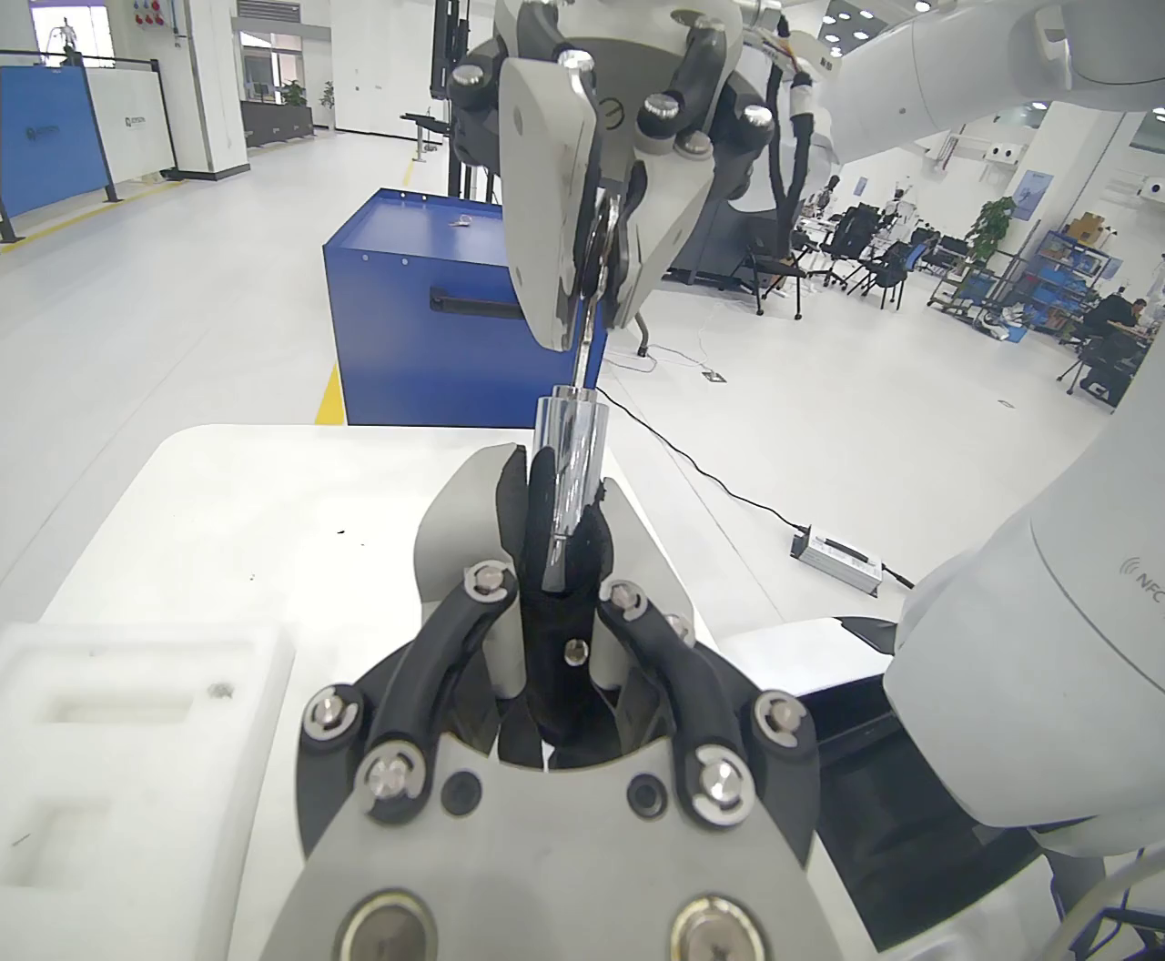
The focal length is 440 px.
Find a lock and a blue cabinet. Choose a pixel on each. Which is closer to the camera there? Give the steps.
Lock: pixel (572, 464), depth: about 11.9 cm
Blue cabinet: pixel (428, 309), depth: about 61.1 cm
Compare the depths: 11.9 < 61.1
Answer: lock
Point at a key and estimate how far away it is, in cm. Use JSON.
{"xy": [594, 265], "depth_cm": 9.8}
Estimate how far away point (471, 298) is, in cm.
60.3
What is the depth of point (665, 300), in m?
3.70
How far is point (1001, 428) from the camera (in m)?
2.80
